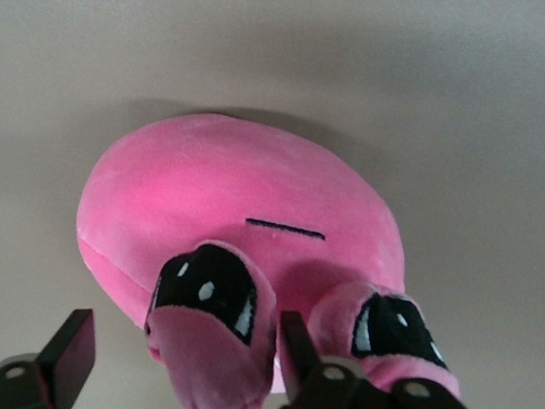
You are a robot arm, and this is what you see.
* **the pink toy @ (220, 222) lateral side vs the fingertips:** Right
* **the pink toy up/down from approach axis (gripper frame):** 4.5 centimetres up
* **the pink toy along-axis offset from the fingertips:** 1.5 centimetres
